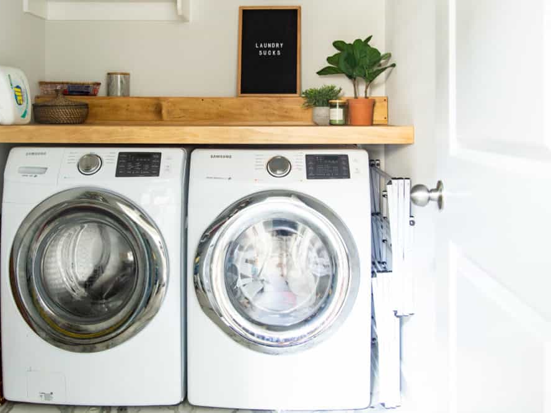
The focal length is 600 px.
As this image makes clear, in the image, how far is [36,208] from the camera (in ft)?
6.91

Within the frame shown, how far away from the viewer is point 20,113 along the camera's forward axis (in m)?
2.34

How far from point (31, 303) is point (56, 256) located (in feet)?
0.60

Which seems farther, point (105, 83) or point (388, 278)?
point (105, 83)

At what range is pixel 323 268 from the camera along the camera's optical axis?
211cm

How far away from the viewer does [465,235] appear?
104 cm

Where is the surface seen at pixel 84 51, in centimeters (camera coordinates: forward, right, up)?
(282, -90, 73)

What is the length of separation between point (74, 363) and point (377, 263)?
47.1 inches

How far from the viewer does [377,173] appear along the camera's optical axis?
2.66m

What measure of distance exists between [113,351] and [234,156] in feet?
2.66

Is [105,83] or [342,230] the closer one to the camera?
[342,230]

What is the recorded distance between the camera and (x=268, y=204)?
207 cm

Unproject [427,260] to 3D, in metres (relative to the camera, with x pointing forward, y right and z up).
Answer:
(2.01, 0.51, -0.18)

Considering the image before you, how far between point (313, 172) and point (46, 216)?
37.4 inches

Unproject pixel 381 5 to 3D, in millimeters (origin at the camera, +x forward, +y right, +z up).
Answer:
(2742, 483, 914)

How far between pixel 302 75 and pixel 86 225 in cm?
124

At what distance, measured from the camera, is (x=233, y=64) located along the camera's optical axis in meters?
2.81

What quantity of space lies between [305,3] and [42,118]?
1275 millimetres

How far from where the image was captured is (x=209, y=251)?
2.07 m

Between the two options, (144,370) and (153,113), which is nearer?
(144,370)

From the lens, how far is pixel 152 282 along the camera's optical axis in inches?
81.5
